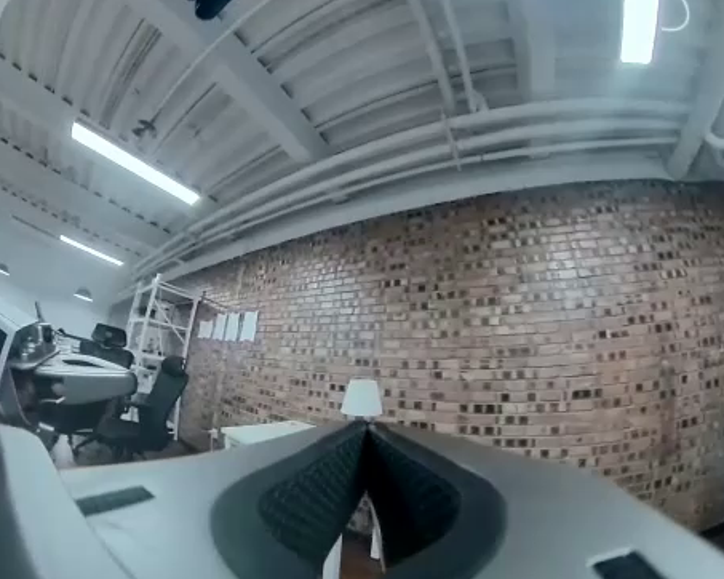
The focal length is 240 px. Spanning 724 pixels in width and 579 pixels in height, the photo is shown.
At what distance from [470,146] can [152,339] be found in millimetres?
3888

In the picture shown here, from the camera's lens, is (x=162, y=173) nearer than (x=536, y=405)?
No

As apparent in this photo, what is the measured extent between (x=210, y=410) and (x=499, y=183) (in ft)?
10.519

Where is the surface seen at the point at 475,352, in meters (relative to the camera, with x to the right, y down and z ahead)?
(0.620, 0.344, 1.214)

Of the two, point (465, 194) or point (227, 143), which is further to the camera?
point (227, 143)

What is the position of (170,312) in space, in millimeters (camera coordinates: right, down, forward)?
(-2813, 319, 2996)

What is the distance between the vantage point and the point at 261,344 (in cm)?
197.1

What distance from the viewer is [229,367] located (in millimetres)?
2083

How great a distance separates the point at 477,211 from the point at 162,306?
3600mm

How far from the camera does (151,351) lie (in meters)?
2.440

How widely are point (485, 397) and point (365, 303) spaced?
944mm

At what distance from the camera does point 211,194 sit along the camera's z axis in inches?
96.24

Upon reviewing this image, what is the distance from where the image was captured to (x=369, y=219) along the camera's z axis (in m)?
1.880

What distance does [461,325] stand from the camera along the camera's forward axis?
4.262ft

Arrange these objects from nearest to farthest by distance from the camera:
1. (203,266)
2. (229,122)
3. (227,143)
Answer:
(229,122), (227,143), (203,266)

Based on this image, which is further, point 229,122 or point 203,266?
point 203,266

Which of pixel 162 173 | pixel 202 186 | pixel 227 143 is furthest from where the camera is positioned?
pixel 202 186

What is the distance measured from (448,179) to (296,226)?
1423 millimetres

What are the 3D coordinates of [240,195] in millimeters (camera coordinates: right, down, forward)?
(-1368, -1060, 2473)

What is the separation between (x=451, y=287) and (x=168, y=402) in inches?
89.05

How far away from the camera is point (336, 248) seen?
193.6 cm

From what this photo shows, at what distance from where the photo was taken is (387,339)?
1.476 metres

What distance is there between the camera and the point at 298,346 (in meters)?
1.781
